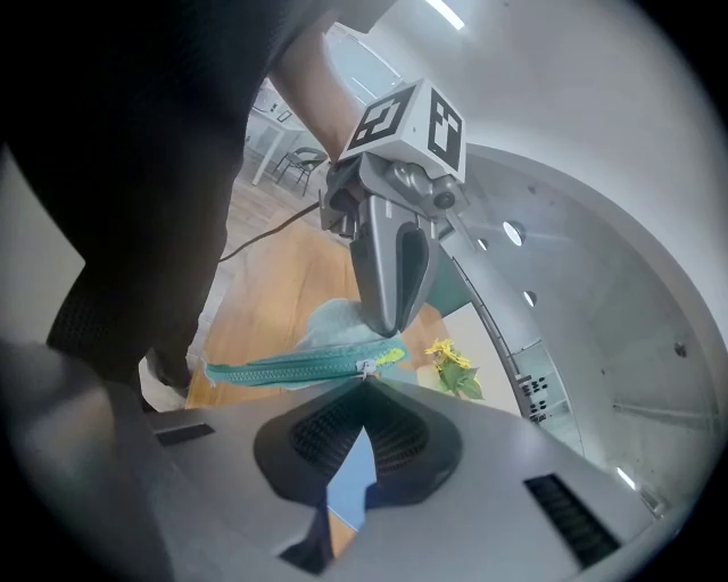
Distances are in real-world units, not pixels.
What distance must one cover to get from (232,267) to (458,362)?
4.409ft

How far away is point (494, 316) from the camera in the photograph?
4717 millimetres

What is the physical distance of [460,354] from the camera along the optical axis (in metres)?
0.468

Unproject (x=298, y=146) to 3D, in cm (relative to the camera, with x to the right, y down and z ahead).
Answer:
(-103.2, -219.6, 205.3)

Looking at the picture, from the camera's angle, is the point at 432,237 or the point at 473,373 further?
the point at 473,373

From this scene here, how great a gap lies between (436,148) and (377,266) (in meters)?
0.096

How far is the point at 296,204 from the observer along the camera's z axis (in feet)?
6.432

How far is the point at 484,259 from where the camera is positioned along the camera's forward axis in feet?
16.332

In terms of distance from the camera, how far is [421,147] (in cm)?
8.8

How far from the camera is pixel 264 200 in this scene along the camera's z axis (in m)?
1.573

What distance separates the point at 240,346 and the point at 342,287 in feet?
1.032

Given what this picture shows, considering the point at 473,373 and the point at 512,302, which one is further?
the point at 512,302

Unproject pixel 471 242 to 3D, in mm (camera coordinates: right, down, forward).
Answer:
(3460, -1567, 5036)

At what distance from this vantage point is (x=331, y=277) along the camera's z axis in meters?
0.482

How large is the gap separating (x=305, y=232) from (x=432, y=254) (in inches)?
18.49

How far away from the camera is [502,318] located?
4586 mm

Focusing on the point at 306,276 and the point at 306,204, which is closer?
the point at 306,276
